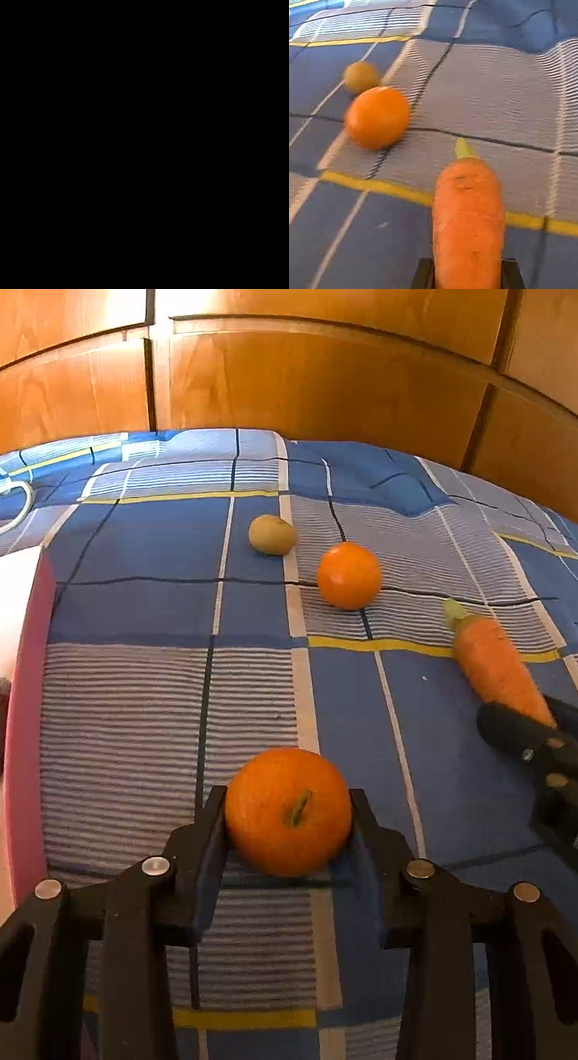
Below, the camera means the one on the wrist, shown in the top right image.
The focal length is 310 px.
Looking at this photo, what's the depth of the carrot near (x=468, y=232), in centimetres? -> 10.7 centimetres
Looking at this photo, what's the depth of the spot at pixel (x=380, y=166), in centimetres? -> 17.5 centimetres
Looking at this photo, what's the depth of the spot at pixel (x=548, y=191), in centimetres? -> 14.6 centimetres
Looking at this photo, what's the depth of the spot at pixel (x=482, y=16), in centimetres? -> 27.5 centimetres
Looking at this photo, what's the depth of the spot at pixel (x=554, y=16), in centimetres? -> 24.7 centimetres
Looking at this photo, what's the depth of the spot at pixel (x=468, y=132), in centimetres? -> 18.4 centimetres
